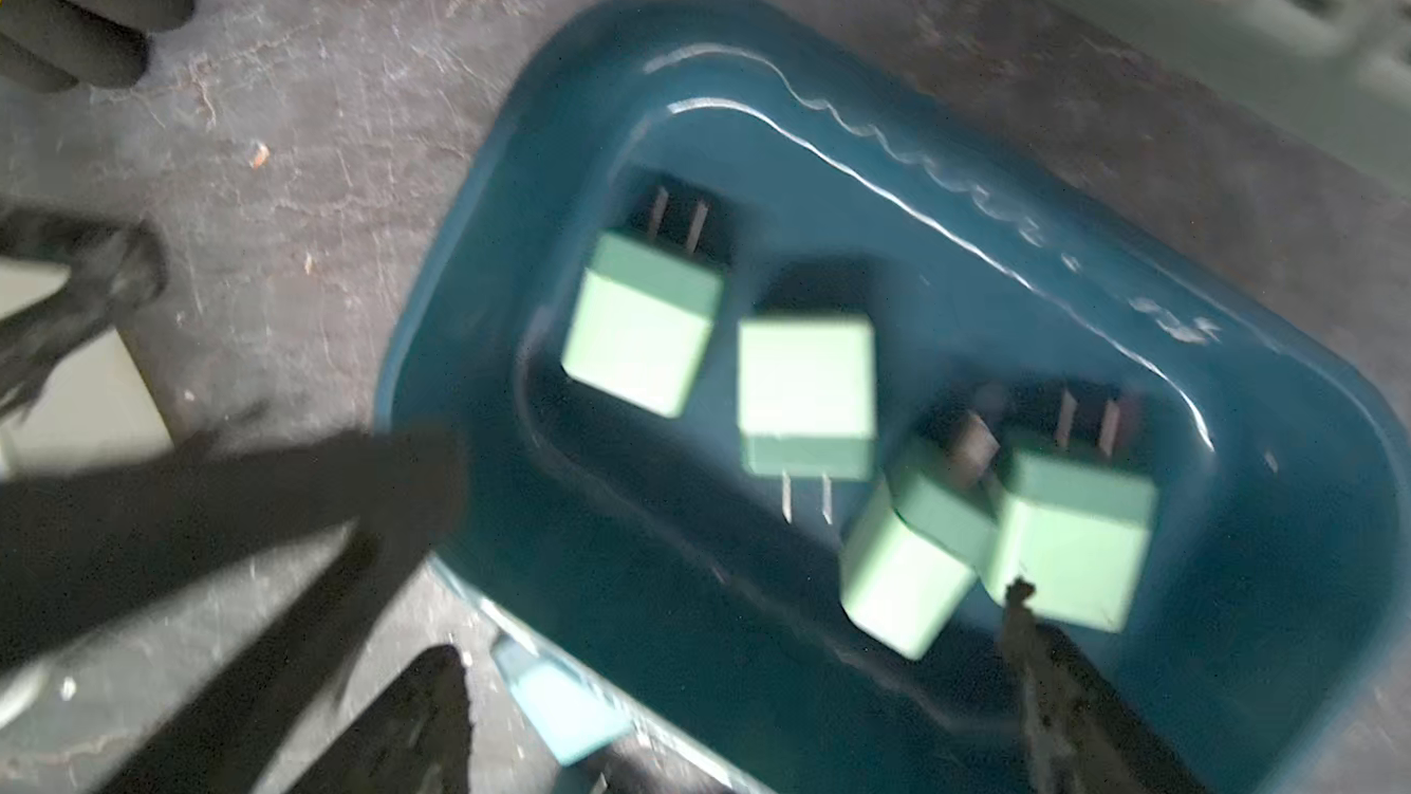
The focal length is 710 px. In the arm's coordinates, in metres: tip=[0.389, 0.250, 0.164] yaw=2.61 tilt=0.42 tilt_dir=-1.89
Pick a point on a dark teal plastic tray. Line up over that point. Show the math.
Dark teal plastic tray: at (625, 542)
Where the gripper would land: (777, 463)
Offset right in the image ~ -0.052 m
Offset up in the image ~ -0.032 m
Image right, in the arm's axes = (cos(yaw), sin(yaw)) = (cos(2.61), sin(2.61)) = (-0.862, 0.507)
Image up, in the arm's axes = (-sin(yaw), cos(yaw)) = (-0.507, -0.862)
Move = offset right * image right + offset up * image up = -0.052 * (-0.862, 0.507) + (-0.032) * (-0.507, -0.862) = (0.061, 0.001) m
New position = tip + move = (0.389, 0.250) + (0.061, 0.001) = (0.450, 0.251) m
Distance to move = sqrt(0.061**2 + 0.001**2) = 0.061 m
Already lined up (within 0.02 m)? 0.061 >= 0.02, so no
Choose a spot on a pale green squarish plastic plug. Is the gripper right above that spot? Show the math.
Pale green squarish plastic plug: at (646, 309)
Where the gripper would land: (777, 463)
Offset right in the image ~ -0.040 m
Offset up in the image ~ 0.045 m
Image right, in the arm's axes = (cos(yaw), sin(yaw)) = (cos(2.61), sin(2.61)) = (-0.862, 0.507)
Image up, in the arm's axes = (-sin(yaw), cos(yaw)) = (-0.507, -0.862)
Move = offset right * image right + offset up * image up = -0.040 * (-0.862, 0.507) + 0.045 * (-0.507, -0.862) = (0.012, -0.059) m
New position = tip + move = (0.389, 0.250) + (0.012, -0.059) = (0.401, 0.191) m
Distance to move = sqrt(0.012**2 + (-0.059)**2) = 0.060 m
Lined up (within 0.02 m)? 0.060 >= 0.02, so no
